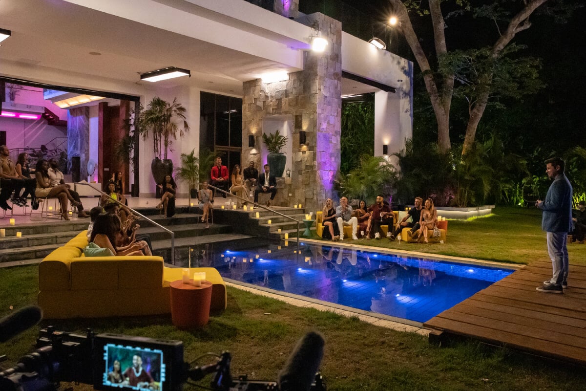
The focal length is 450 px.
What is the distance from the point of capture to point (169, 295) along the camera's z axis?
4801 millimetres

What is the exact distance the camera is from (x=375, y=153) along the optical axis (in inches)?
653

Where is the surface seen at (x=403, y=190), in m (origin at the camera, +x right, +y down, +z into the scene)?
(3.47, -0.16, 14.17)

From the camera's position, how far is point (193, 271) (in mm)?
5410

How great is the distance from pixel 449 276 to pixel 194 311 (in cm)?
452

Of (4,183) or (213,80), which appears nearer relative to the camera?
(4,183)

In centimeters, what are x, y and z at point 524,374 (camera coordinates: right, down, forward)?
(174, 134, 339)

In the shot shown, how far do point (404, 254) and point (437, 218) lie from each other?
2.41 meters

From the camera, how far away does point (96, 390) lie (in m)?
1.39

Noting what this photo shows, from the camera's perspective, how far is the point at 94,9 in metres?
7.83

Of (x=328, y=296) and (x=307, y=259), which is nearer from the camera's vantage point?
(x=328, y=296)

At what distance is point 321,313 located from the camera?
16.2ft

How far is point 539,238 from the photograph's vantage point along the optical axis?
10.6m

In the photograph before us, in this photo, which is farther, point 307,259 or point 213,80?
point 213,80

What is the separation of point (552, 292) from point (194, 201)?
11410 mm

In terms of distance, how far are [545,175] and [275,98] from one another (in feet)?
42.7

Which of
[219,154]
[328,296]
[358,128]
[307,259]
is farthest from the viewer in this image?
[358,128]

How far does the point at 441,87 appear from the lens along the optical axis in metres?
17.7

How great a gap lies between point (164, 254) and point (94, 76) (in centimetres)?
843

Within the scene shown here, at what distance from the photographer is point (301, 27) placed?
39.0 feet

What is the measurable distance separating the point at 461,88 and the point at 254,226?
988 centimetres

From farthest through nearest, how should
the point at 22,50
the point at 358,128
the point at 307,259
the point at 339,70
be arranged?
the point at 358,128 > the point at 339,70 > the point at 22,50 > the point at 307,259

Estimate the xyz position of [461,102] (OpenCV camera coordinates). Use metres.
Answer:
(7.87, -4.33, 21.16)
